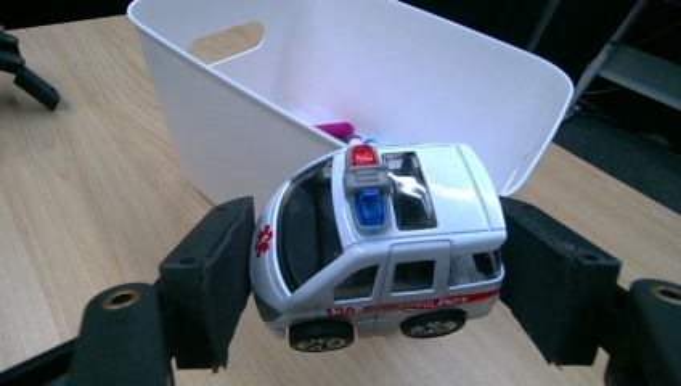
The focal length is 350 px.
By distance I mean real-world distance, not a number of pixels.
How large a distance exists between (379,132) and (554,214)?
19.7cm

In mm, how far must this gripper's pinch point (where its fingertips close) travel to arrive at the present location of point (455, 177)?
37

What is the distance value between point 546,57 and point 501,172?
6.640 feet

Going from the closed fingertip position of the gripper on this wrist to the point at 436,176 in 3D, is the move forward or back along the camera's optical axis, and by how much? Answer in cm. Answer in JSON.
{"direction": "back", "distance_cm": 2.9}

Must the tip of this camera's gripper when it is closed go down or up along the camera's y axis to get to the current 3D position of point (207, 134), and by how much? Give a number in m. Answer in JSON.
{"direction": "up", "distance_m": 0.046}

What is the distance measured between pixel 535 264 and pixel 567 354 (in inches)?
0.74

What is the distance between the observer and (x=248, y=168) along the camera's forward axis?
0.214m

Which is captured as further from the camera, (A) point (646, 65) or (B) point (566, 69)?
(B) point (566, 69)

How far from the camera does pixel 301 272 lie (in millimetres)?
79

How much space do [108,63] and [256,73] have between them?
0.763 ft

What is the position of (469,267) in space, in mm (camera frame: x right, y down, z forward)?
(30, 17, 79)

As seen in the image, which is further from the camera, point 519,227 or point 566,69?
point 566,69

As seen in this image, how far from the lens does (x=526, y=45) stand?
2.019 metres

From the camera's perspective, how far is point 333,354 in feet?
0.762

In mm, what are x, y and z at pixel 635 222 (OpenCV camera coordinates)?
(310, 30, 361)

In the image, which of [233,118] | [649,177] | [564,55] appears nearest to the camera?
[233,118]

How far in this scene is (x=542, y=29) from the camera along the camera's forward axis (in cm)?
189.3

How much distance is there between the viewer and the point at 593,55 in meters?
1.741

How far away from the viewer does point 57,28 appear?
47.6cm

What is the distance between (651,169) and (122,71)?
81.61 inches

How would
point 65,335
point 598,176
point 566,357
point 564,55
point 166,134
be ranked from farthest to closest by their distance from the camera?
point 564,55, point 598,176, point 166,134, point 65,335, point 566,357

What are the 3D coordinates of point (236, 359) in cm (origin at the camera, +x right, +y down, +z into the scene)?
(-6.6, 10.6, 22.3)

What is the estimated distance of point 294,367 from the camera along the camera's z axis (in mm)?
224

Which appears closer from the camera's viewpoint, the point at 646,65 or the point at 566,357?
the point at 566,357

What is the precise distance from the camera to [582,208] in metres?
0.366

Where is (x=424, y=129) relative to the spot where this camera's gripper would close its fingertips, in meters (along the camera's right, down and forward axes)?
(0.072, -0.070, 0.219)

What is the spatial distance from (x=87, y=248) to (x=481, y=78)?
1.084 feet
